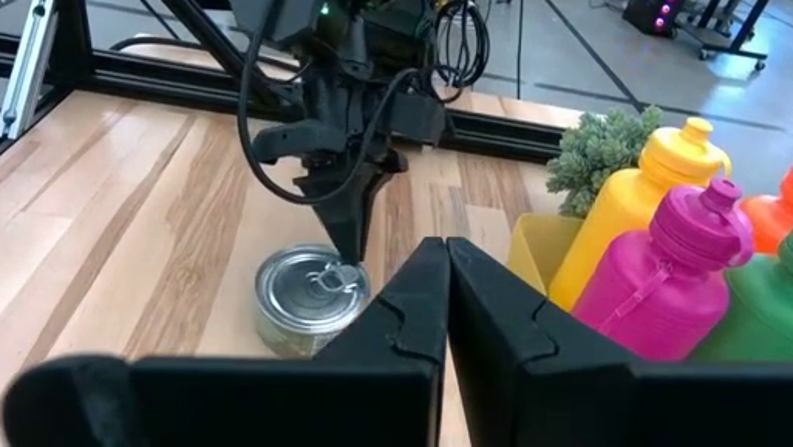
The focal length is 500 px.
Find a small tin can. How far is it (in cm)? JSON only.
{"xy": [313, 290], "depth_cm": 37.4}
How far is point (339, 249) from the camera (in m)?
0.396
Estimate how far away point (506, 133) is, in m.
0.661
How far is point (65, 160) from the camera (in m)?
0.477
